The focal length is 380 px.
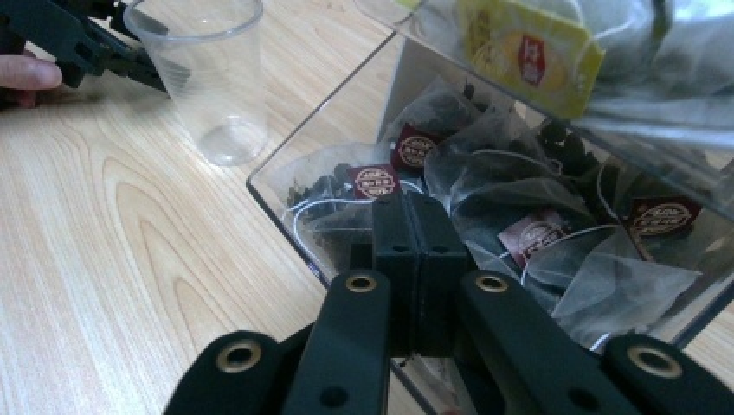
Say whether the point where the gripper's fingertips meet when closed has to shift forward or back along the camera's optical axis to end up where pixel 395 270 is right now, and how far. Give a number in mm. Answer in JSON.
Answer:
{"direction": "back", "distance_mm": 31}

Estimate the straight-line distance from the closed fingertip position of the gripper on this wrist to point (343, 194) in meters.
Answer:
0.04

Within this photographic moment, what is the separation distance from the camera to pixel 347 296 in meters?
0.07

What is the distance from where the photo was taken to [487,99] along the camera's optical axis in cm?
15.5

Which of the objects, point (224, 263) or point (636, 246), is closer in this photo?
point (636, 246)

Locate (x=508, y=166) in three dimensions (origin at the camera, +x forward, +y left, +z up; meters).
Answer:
(0.136, -0.051, 0.014)

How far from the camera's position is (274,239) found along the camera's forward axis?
0.717 ft

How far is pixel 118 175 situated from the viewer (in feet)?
0.81

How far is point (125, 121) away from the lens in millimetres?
281

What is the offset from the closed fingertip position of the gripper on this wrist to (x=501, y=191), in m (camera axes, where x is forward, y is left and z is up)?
(0.014, -0.036, 0.012)

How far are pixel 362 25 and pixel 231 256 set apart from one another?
11.67 inches

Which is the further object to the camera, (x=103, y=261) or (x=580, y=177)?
(x=103, y=261)

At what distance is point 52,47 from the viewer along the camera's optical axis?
0.23m

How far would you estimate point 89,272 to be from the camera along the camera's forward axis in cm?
20.0

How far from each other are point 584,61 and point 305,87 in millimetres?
278

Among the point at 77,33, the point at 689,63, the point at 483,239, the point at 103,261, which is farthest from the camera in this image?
the point at 77,33

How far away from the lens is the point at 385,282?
0.07 metres

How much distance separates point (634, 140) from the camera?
74 millimetres

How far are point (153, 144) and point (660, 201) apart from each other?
0.946ft

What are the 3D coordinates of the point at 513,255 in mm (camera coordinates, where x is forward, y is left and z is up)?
(126, -49, -16)

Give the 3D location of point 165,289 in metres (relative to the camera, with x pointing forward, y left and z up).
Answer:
(0.195, 0.105, -0.043)

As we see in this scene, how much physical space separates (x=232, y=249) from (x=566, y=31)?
0.19 m

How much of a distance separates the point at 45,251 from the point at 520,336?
0.821 feet

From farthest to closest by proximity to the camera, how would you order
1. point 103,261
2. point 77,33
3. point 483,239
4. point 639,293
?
point 77,33 → point 103,261 → point 483,239 → point 639,293

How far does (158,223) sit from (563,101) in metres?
0.22

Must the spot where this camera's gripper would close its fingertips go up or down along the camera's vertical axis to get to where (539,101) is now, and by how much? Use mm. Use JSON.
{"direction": "up", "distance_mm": 31}

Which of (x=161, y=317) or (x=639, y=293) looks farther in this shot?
(x=161, y=317)
